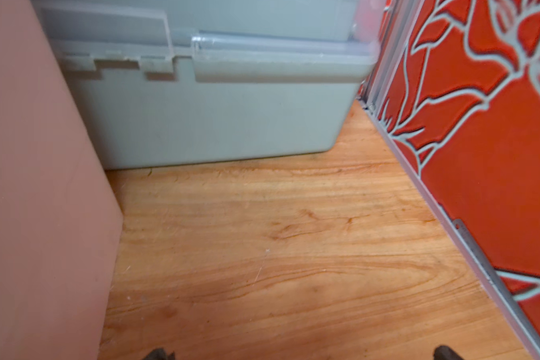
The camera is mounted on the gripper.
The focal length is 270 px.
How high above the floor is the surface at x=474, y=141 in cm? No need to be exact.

Roughly 4 centimeters

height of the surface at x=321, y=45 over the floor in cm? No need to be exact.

Roughly 11 centimeters

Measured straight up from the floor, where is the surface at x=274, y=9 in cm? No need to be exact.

Roughly 13 centimeters

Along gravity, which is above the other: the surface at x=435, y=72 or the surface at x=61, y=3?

The surface at x=61, y=3

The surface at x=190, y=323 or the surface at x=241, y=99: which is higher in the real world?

The surface at x=241, y=99

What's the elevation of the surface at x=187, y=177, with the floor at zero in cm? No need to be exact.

Roughly 0 centimeters

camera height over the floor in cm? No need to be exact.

Roughly 19 centimeters

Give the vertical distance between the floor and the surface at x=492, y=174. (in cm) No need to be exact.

Roughly 3 centimeters

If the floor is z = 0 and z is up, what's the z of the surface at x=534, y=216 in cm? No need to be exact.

Roughly 3 centimeters

